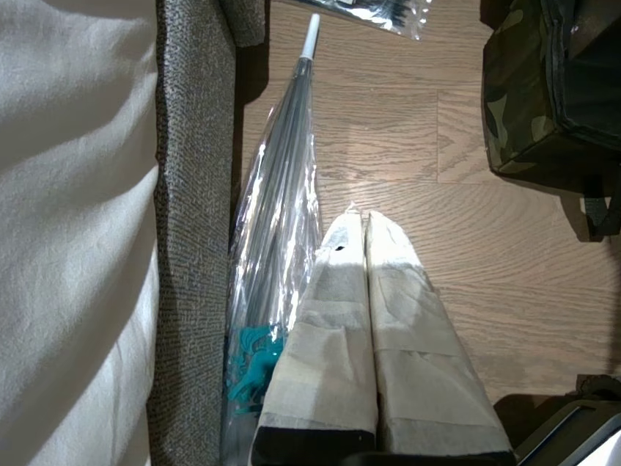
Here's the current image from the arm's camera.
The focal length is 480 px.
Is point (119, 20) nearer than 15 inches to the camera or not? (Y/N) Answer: Y
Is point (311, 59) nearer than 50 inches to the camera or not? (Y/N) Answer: Y
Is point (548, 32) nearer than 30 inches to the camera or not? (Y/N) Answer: Y
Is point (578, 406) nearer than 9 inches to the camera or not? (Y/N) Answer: N
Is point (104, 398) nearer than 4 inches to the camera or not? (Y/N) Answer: N
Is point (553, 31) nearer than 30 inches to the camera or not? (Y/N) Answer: Y
